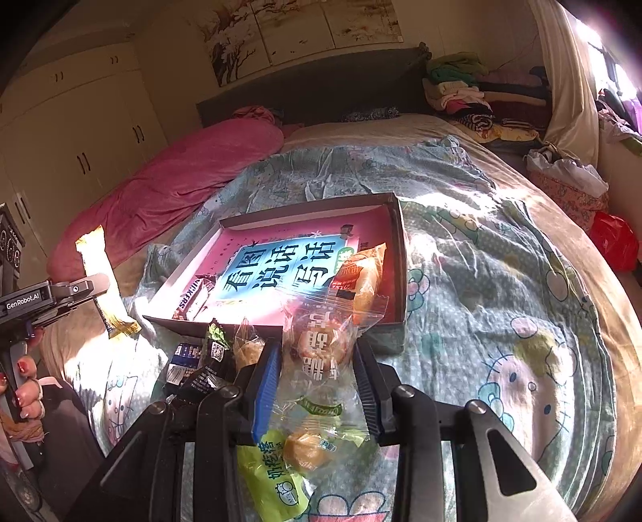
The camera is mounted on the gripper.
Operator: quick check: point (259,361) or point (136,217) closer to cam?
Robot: point (259,361)
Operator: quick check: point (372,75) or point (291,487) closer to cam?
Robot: point (291,487)
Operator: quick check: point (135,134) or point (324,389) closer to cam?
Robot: point (324,389)
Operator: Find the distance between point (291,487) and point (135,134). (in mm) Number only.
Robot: 3086
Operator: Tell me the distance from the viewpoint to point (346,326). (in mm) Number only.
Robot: 114
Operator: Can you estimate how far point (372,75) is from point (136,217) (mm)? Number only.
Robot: 1864
